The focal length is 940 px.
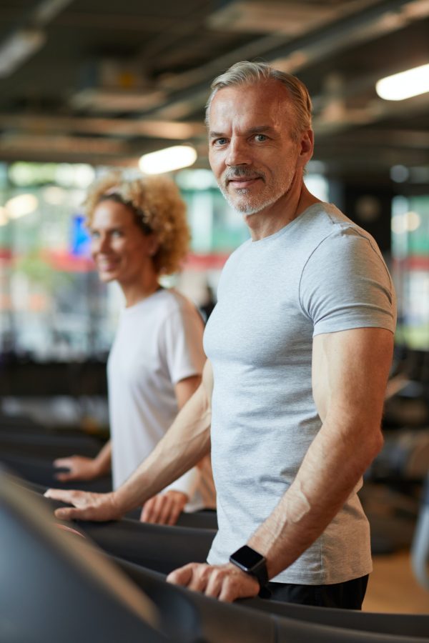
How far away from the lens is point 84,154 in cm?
1180

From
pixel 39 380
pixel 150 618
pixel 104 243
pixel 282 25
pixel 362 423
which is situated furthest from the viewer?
pixel 39 380

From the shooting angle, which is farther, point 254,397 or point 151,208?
point 151,208

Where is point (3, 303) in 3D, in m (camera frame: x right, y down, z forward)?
(-2.80, -0.24, 12.48)

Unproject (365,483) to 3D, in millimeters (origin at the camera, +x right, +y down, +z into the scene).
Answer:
(1179, 1263, 7328)

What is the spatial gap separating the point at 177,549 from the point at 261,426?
362 millimetres

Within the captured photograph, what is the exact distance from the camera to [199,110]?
10.3 m

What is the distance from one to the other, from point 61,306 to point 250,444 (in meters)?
11.6

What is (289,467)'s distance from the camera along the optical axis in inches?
56.9

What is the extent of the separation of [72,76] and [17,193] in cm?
342

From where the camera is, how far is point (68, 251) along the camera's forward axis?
501 inches

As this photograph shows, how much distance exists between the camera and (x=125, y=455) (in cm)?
244

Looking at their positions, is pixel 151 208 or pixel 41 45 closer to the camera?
pixel 151 208

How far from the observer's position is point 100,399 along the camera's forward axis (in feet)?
41.1

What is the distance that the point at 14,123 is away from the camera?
10453 mm

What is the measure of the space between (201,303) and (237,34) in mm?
5051

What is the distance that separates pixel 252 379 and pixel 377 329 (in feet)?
0.79

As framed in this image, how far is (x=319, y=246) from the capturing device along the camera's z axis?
1.42m

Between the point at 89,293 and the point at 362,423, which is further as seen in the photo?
the point at 89,293

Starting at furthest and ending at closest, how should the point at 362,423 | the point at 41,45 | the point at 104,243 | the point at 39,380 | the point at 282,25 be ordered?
the point at 39,380
the point at 41,45
the point at 282,25
the point at 104,243
the point at 362,423

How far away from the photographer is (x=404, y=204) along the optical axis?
1448 centimetres

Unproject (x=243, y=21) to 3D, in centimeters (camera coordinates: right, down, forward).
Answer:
(17, -174, 546)

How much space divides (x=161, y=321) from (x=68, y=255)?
10551mm
